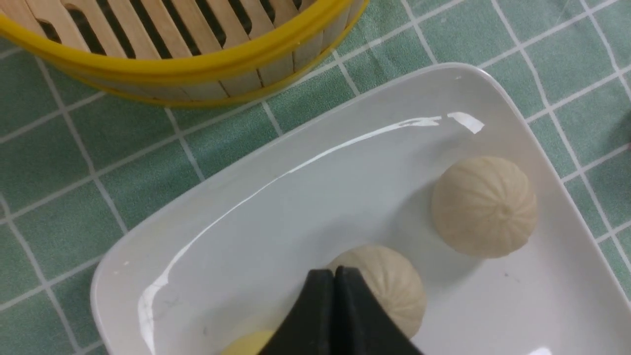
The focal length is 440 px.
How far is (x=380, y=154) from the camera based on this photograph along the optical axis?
0.236 metres

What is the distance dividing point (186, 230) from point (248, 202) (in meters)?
0.034

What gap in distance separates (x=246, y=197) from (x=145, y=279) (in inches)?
2.48

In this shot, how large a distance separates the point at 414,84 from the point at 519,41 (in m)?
0.084

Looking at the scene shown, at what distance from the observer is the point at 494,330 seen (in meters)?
0.237

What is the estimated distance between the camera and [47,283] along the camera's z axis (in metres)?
0.233

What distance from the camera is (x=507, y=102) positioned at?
0.241 metres

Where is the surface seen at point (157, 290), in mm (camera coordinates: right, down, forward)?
(-80, 53, 222)

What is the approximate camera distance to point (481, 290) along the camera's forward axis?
9.34 inches

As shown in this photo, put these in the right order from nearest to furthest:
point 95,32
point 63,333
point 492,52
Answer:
point 95,32 < point 63,333 < point 492,52

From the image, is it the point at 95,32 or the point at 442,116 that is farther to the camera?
the point at 442,116

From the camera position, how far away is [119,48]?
208 mm

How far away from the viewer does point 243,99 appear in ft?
0.761

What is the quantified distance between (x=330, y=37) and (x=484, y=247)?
12.1 cm

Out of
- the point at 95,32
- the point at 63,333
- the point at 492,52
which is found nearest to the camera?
the point at 95,32

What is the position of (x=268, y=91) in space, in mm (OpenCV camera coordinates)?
(-26, -47, 230)

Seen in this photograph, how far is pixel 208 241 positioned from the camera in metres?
0.226

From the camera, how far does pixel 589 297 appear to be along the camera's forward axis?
0.786 feet

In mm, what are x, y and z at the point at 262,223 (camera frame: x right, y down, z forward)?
(-28, 21, 229)

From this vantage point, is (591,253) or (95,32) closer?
(95,32)

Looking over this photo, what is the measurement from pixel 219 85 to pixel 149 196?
0.081 metres

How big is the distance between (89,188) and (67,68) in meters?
0.078
